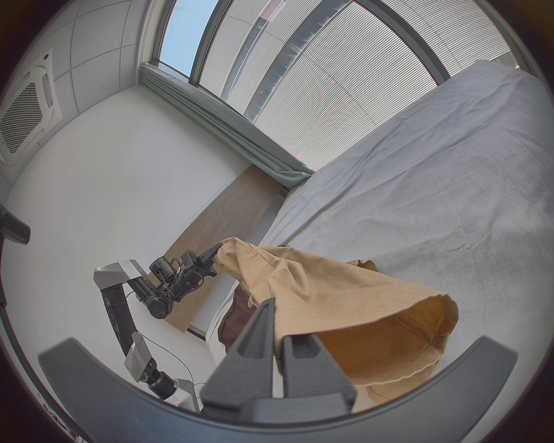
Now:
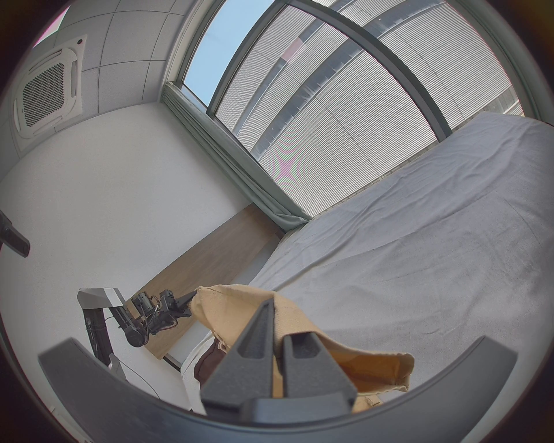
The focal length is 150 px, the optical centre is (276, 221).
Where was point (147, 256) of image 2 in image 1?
[155, 234]
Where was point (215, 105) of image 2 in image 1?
[197, 74]
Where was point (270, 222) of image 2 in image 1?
[273, 181]
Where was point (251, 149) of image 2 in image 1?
[243, 112]
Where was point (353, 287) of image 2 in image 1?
[367, 220]
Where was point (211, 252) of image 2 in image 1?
[217, 218]
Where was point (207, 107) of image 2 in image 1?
[189, 77]
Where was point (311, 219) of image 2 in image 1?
[314, 172]
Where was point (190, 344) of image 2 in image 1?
[211, 311]
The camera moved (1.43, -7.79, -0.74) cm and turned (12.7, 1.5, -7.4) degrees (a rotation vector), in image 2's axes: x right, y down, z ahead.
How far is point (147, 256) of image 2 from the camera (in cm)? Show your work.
Same point in image 1: (155, 234)
Lens distortion: too large to triangulate
Depth by eye ≈ 81.6 cm
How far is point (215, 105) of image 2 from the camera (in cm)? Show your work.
Same point in image 1: (197, 74)
Lens distortion: too large to triangulate
Depth by eye ≈ 134.3 cm
